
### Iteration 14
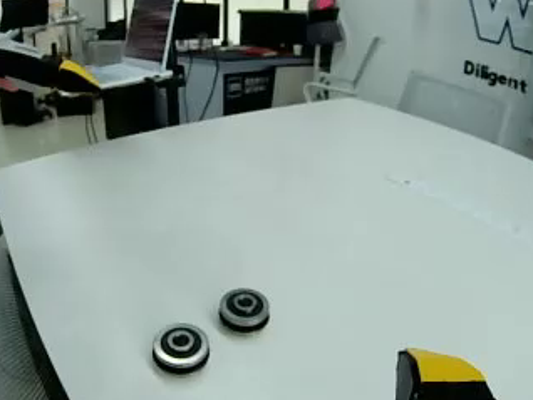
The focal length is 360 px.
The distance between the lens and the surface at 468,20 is one hundred seventy-one centimetres.
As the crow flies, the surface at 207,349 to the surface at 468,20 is two hundred twenty-eight centimetres.

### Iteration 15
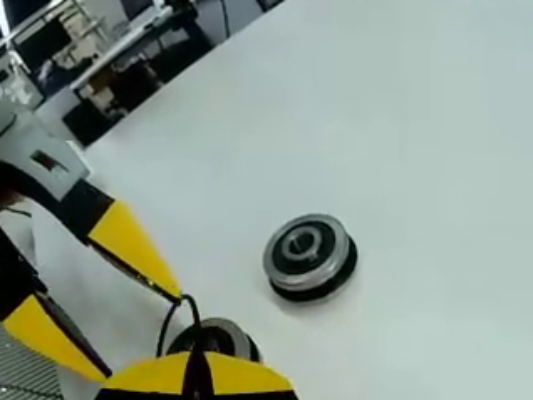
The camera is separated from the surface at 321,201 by twenty-one centimetres.

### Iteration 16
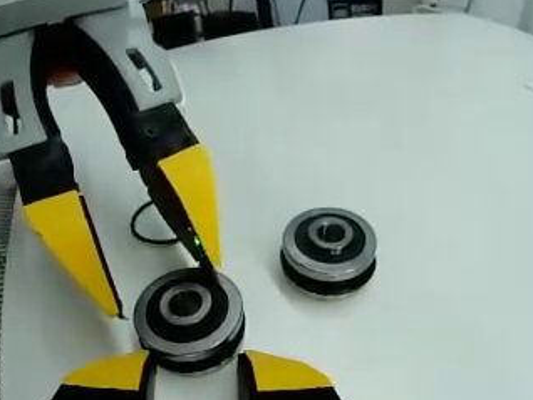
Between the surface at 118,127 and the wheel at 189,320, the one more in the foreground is the wheel at 189,320.
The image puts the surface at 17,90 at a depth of ten centimetres.
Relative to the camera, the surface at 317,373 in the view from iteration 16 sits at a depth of nine centimetres.
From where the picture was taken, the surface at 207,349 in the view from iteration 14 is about twenty-four centimetres away.

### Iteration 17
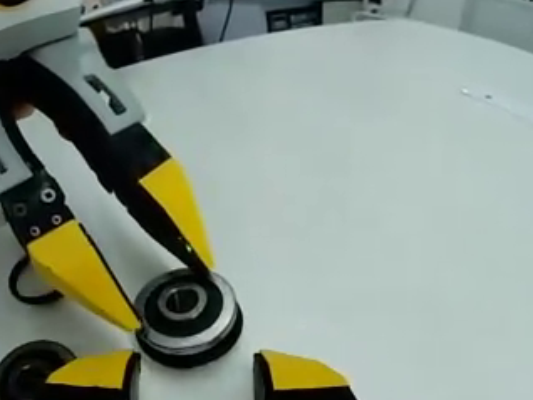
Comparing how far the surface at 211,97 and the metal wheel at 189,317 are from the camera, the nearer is the metal wheel at 189,317.

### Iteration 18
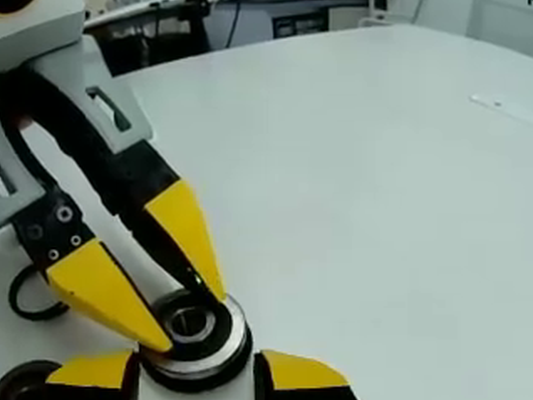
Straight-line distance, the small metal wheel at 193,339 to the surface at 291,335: four centimetres.
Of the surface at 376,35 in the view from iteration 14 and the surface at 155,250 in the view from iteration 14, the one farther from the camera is the surface at 376,35 in the view from iteration 14.
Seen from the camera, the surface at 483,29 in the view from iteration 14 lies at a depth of one hundred sixty-six centimetres.
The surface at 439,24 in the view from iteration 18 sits one hundred sixty-four centimetres from the camera.
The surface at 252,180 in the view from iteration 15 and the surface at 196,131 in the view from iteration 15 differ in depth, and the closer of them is the surface at 252,180 in the view from iteration 15.
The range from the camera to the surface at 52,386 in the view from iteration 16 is eleven centimetres.
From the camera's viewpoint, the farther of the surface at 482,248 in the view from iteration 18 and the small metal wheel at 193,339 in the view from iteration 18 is the surface at 482,248 in the view from iteration 18.
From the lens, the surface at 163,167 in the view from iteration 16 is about thirteen centimetres away.
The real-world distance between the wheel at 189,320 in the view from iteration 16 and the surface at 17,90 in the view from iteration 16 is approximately eleven centimetres.
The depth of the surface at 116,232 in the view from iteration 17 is nineteen centimetres.
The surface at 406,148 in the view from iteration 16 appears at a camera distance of twenty-four centimetres.
